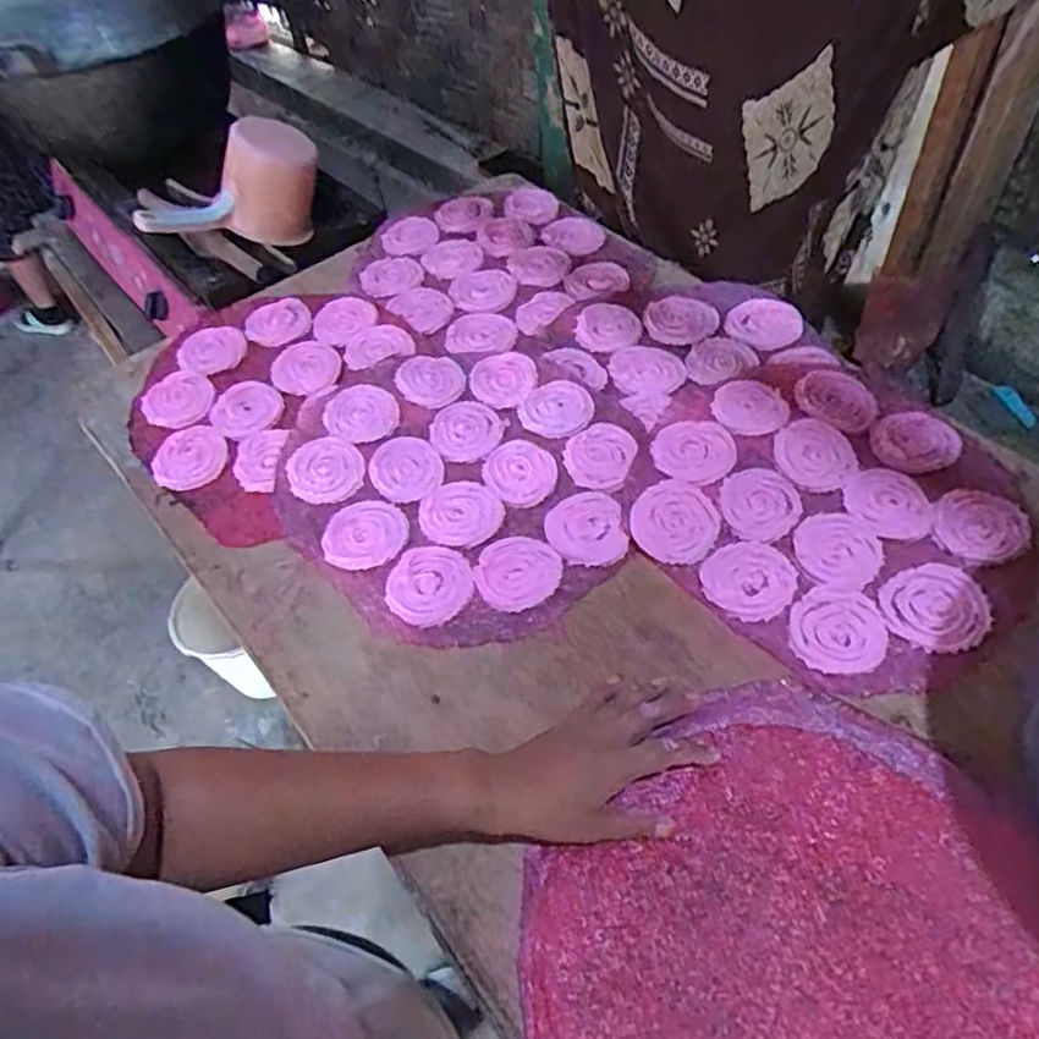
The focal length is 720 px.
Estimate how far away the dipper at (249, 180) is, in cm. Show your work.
Edge pixels: (134, 212), (312, 212)
Physical size ≈ 24.9 cm
Apparent size = 312 - 134 = 178 px
Distance from the camera = focal length × physical size / apparent size = 720 × 24.9 / 178 = 100.7 cm
